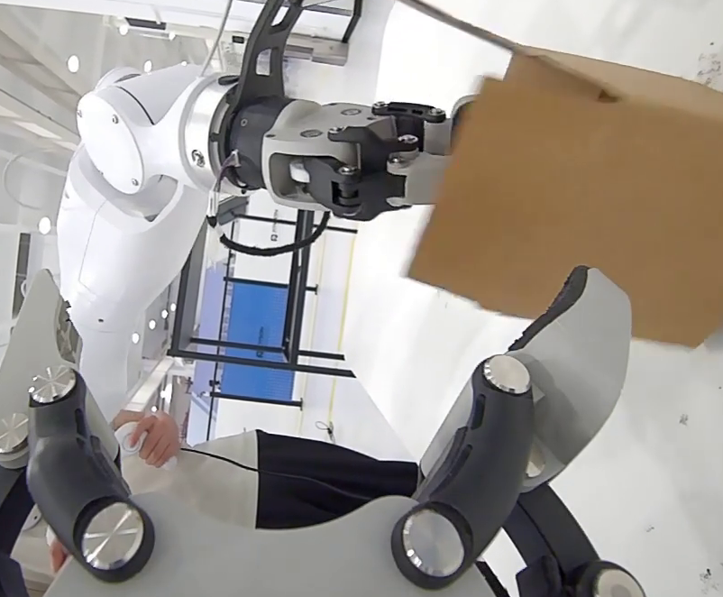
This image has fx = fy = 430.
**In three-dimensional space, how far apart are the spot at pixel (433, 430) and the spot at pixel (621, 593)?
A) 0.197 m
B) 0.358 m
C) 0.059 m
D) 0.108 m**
B

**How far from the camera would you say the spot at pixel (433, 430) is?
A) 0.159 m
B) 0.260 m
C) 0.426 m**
C

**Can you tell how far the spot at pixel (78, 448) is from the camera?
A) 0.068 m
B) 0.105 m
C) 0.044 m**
A

